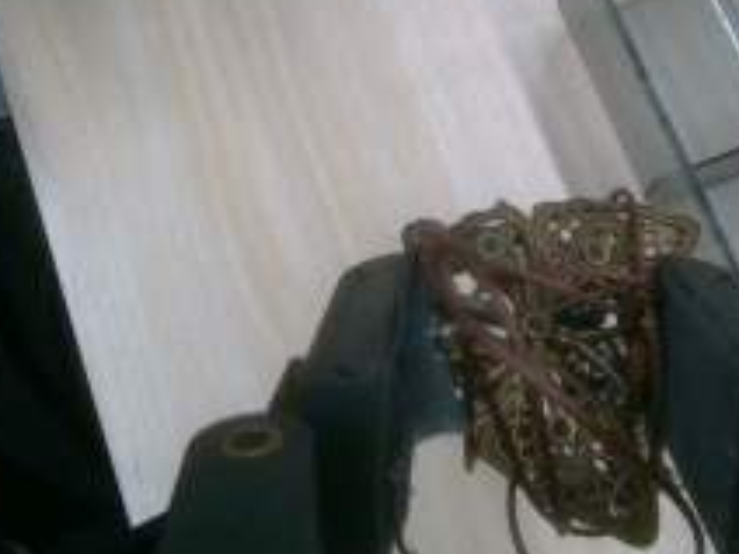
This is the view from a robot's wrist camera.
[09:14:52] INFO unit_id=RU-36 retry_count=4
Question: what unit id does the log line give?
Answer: the unit id in the log line is RU-36.

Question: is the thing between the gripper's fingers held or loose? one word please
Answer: held

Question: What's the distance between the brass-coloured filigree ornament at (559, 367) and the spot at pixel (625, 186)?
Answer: Roughly 0.123m.

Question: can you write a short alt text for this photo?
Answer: a dark gripper holds an ornate metal piece with brown cord over a pale tabletop.

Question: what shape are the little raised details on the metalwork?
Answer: they're small round rings.

